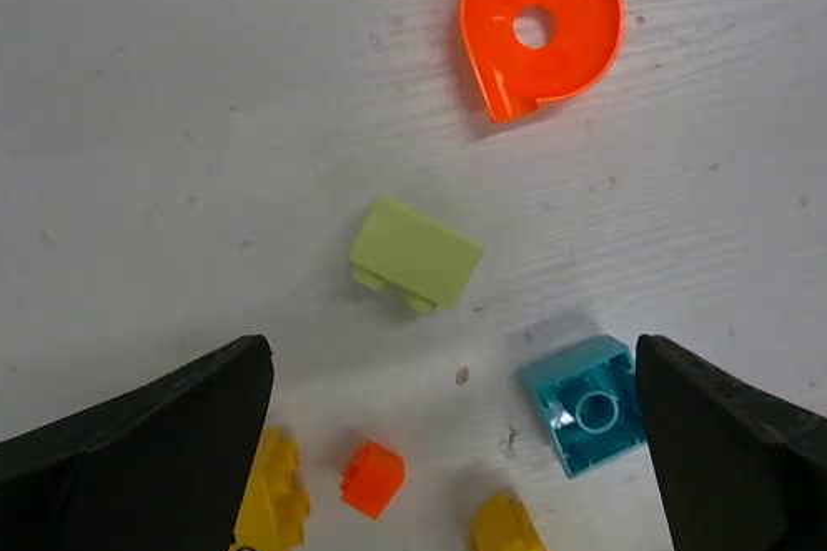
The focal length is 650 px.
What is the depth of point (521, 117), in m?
0.203
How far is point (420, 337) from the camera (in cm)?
20.7
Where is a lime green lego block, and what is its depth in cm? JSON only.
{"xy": [405, 248], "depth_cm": 17.4}
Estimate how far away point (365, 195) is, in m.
0.200
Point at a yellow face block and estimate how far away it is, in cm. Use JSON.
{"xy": [275, 510], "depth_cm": 18.1}
